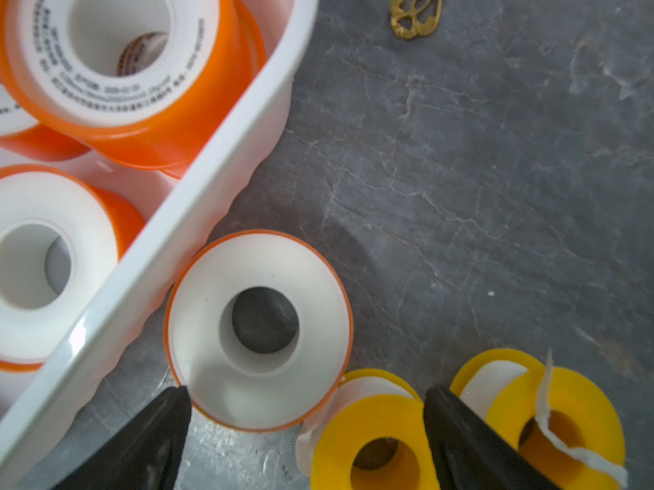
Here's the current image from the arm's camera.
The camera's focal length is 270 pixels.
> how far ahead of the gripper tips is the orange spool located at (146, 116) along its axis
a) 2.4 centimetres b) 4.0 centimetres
a
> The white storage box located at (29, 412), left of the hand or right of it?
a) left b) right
a
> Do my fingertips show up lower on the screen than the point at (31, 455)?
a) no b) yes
a
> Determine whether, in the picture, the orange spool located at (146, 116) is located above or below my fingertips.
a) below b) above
b
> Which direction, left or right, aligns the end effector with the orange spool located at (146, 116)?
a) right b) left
b
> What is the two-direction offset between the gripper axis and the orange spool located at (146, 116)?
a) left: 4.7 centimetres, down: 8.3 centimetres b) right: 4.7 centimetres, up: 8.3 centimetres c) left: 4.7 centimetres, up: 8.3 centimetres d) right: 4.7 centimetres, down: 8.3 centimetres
c
